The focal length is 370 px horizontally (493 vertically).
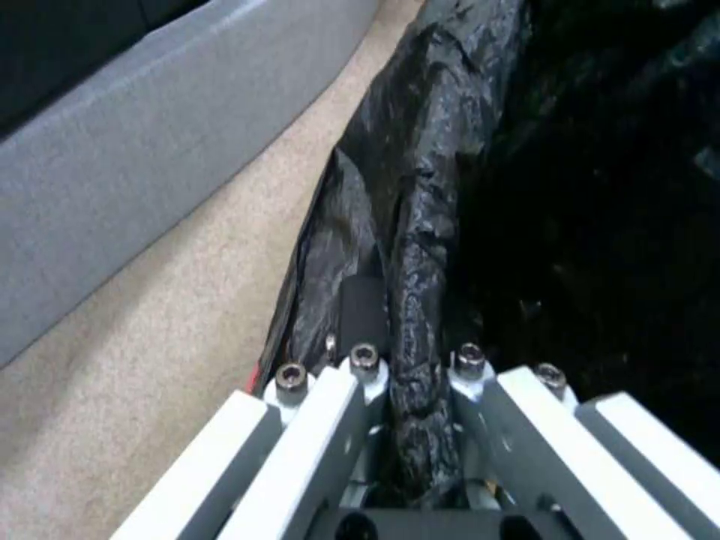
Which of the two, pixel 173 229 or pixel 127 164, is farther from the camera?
pixel 173 229

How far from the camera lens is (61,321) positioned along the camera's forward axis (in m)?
0.45

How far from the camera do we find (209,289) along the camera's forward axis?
0.48 m

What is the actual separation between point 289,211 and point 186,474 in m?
0.50

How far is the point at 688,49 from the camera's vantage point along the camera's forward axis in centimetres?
15.0

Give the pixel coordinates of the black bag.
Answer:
(421, 225)

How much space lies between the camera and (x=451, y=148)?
11.0 centimetres

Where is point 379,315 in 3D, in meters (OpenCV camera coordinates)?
(0.006, 0.010, 0.109)

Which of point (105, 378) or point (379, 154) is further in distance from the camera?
point (105, 378)

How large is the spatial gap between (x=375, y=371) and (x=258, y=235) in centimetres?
46.0

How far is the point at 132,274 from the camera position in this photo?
1.587 feet

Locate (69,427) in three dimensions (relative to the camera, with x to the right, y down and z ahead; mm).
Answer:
(-308, 126, 385)

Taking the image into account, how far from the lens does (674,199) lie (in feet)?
0.59

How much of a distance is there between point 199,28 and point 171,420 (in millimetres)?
354

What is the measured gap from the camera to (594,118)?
174mm

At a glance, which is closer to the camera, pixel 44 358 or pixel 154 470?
pixel 154 470

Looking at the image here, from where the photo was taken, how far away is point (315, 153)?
2.023 ft

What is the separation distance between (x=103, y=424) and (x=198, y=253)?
19.1cm
